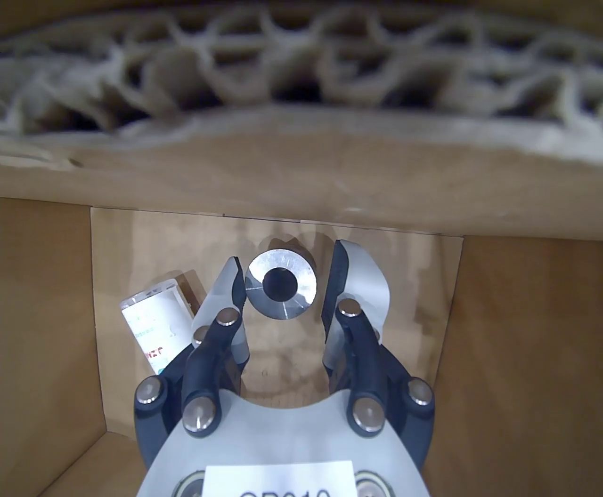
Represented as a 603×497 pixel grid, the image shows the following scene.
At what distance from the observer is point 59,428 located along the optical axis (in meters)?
0.176

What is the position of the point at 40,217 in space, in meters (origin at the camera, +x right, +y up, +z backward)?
(-0.169, 0.026, -0.152)

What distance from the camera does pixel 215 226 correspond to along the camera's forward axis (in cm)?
18.0

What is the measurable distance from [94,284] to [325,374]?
20.9 centimetres

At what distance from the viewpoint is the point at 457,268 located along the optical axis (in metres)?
0.165

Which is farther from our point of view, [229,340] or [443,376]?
[443,376]

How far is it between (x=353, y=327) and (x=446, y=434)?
6.18 inches

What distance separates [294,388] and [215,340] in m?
0.133

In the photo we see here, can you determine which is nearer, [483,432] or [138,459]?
[483,432]

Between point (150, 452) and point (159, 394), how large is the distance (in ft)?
0.050

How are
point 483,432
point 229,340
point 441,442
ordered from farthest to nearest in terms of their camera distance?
point 441,442 > point 483,432 > point 229,340

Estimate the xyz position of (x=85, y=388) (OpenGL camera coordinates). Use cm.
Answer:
(-17.7, -11.8, -20.0)

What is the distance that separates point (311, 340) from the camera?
0.180 meters

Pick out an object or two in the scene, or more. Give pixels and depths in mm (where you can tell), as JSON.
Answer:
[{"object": "upright metal cylinder", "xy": [281, 284], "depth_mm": 114}, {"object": "box walls", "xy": [517, 353]}, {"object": "white labelled container", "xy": [151, 324], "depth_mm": 152}]

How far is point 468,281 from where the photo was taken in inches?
6.07

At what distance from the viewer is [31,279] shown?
0.499 feet

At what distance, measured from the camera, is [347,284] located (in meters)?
0.096

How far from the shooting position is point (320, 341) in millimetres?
180
